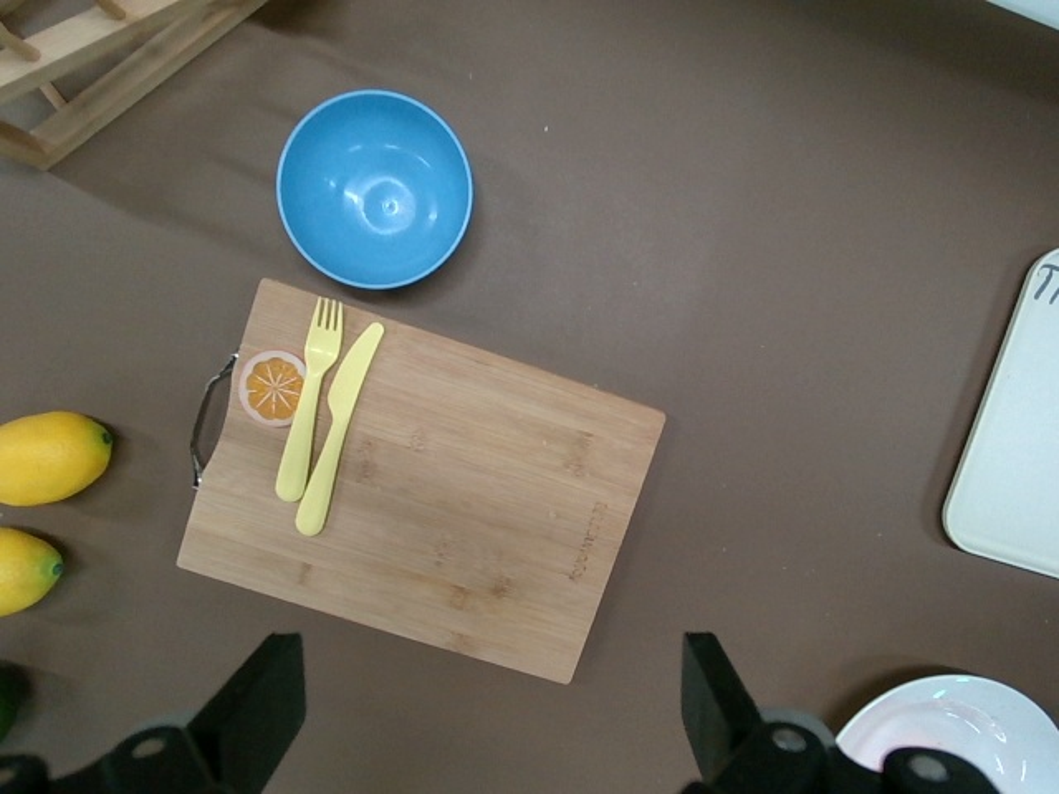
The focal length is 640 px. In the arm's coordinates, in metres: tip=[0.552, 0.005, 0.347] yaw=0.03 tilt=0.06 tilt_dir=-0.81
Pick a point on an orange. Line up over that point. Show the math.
Orange: at (273, 376)
Spot straight below the gripper: (506, 427)
Error right in the image ≈ -0.177 m
Error up in the image ≈ 0.044 m
Image right, in the arm's axes = (cos(yaw), sin(yaw)) = (cos(0.03), sin(0.03)) = (1.000, 0.030)
Image up, in the arm's axes = (-sin(yaw), cos(yaw)) = (-0.030, 1.000)
Move = error right · image right + error up · image up = -0.177 · (1.000, 0.030) + 0.044 · (-0.030, 1.000) = (-0.178, 0.039) m
Goal = tip + move = (0.552, 0.005) + (-0.178, 0.039) = (0.374, 0.044) m
Length of the move = √((-0.178)² + 0.039²) = 0.182 m
Lined up to begin with (within 0.02 m)? 0.182 ≥ 0.02, so no
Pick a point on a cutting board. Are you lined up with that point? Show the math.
Cutting board: at (490, 480)
Spot straight below the gripper: (506, 427)
Error right in the image ≈ -0.013 m
Error up in the image ≈ -0.042 m
Image right, in the arm's axes = (cos(yaw), sin(yaw)) = (cos(0.03), sin(0.03)) = (1.000, 0.030)
Image up, in the arm's axes = (-sin(yaw), cos(yaw)) = (-0.030, 1.000)
Move = error right · image right + error up · image up = -0.013 · (1.000, 0.030) + (-0.042) · (-0.030, 1.000) = (-0.012, -0.042) m
Goal = tip + move = (0.552, 0.005) + (-0.012, -0.042) = (0.540, -0.037) m
Length of the move = √((-0.012)² + (-0.042)²) = 0.044 m
Lined up (within 0.02 m)? 0.044 ≥ 0.02, so no
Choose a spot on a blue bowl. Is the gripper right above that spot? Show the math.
Blue bowl: at (373, 177)
Spot straight below the gripper: (506, 427)
Error right in the image ≈ -0.096 m
Error up in the image ≈ 0.192 m
Image right, in the arm's axes = (cos(yaw), sin(yaw)) = (cos(0.03), sin(0.03)) = (1.000, 0.030)
Image up, in the arm's axes = (-sin(yaw), cos(yaw)) = (-0.030, 1.000)
Move = error right · image right + error up · image up = -0.096 · (1.000, 0.030) + 0.192 · (-0.030, 1.000) = (-0.102, 0.189) m
Goal = tip + move = (0.552, 0.005) + (-0.102, 0.189) = (0.450, 0.194) m
Length of the move = √((-0.102)² + 0.189²) = 0.215 m
Lined up (within 0.02 m)? 0.215 ≥ 0.02, so no
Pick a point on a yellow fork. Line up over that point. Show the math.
Yellow fork: at (325, 331)
Spot straight below the gripper: (506, 427)
Error right in the image ≈ -0.136 m
Error up in the image ≈ 0.077 m
Image right, in the arm's axes = (cos(yaw), sin(yaw)) = (cos(0.03), sin(0.03)) = (1.000, 0.030)
Image up, in the arm's axes = (-sin(yaw), cos(yaw)) = (-0.030, 1.000)
Move = error right · image right + error up · image up = -0.136 · (1.000, 0.030) + 0.077 · (-0.030, 1.000) = (-0.138, 0.073) m
Goal = tip + move = (0.552, 0.005) + (-0.138, 0.073) = (0.414, 0.078) m
Length of the move = √((-0.138)² + 0.073²) = 0.156 m
Lined up to begin with (within 0.02 m)? 0.156 ≥ 0.02, so no
